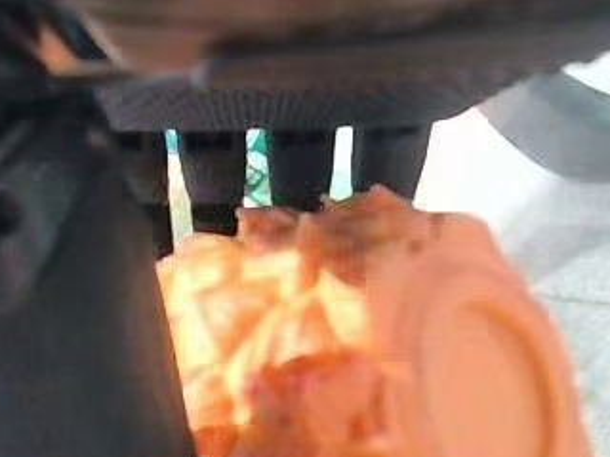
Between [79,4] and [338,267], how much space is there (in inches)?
2.32

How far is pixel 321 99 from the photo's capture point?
0.248ft

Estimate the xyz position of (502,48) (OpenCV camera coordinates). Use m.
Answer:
(0.018, -0.017, 0.058)

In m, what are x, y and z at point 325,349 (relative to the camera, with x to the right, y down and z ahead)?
(0.003, 0.019, 0.087)

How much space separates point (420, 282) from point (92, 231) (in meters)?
0.058

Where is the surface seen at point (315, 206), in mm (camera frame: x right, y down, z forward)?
(2, -4, 124)

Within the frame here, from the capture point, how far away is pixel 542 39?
0.192 feet

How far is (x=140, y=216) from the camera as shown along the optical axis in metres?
0.063

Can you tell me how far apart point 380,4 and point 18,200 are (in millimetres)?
36

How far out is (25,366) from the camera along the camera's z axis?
50 mm

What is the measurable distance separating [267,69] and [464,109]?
35mm

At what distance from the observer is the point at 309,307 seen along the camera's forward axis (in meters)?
0.092

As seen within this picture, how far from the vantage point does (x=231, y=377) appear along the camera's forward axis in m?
0.088

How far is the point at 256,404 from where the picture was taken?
8.5 centimetres

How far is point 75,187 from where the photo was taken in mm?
53

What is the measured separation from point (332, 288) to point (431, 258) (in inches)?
0.72

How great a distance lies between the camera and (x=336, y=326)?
0.294ft
